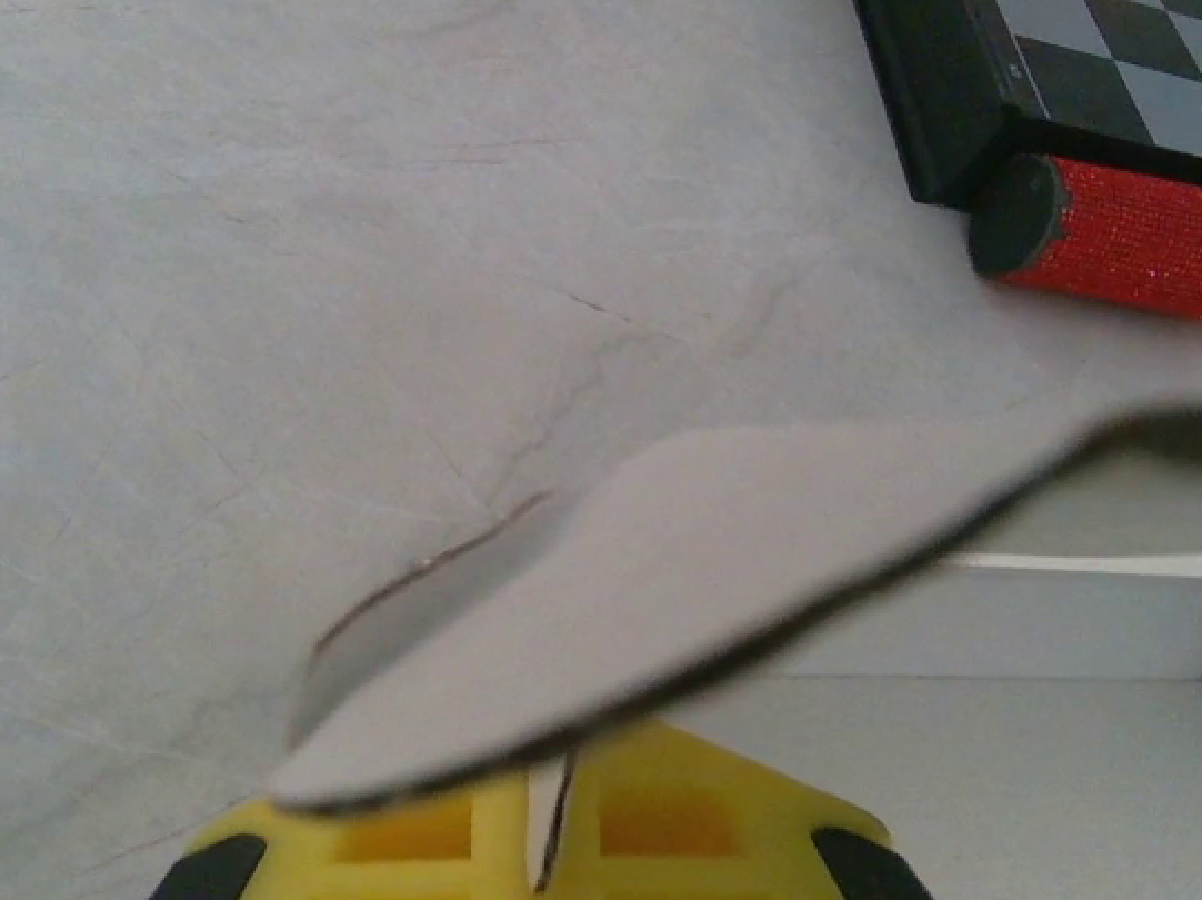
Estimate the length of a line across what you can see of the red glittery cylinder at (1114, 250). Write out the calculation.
Real size: about 3.8 cm
Endpoints: (1106, 299), (1129, 173)
Apparent size = sqrt((1129 - 1106)^2 + (299 - 173)^2) = 128 px
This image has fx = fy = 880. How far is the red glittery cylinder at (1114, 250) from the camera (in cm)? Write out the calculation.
Depth = focal length * real size / apparent size = 880 * 3.8 / 128 = 26.1 cm
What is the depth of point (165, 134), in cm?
22.3
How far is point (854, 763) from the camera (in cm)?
19.2
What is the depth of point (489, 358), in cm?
21.5
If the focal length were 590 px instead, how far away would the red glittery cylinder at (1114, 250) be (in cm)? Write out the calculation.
Depth = focal length * real size / apparent size = 590 * 3.8 / 128 = 17.5 cm
